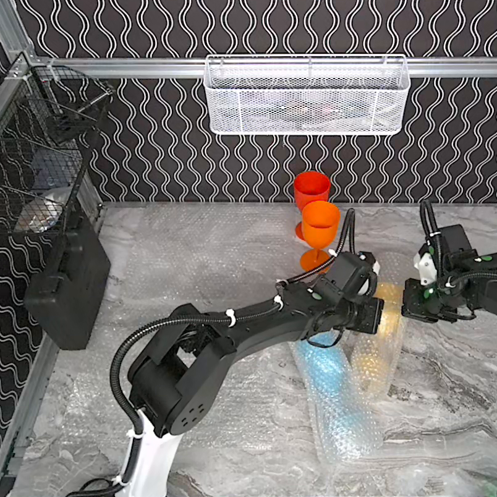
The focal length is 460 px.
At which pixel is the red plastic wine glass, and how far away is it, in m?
(313, 185), 1.084 m
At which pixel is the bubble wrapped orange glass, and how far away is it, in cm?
(267, 418), 87.8 cm
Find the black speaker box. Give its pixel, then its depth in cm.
(65, 299), 83.0 cm
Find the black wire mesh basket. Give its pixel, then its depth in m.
(25, 173), 0.955 m
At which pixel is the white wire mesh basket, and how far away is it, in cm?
(286, 89), 61.0 cm
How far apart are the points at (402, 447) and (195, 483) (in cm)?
37.9
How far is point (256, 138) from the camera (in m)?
1.122
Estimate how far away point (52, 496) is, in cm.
79.8
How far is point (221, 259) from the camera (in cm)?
111.0
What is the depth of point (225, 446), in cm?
84.6
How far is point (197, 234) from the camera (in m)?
1.158
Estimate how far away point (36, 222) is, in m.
0.788
